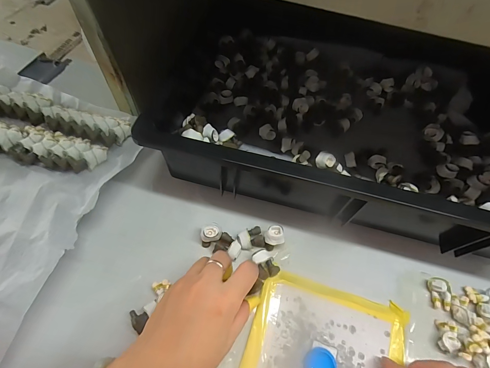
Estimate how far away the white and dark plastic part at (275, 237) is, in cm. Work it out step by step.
Edges: (272, 225), (272, 250)
True size ≈ 2.8 cm
Size in pixels = 250 − 225 = 25 px
Focal length ≈ 270 px
Depth = focal length × true size ÷ size in pixels = 270 × 2.8 ÷ 25 = 30.2 cm
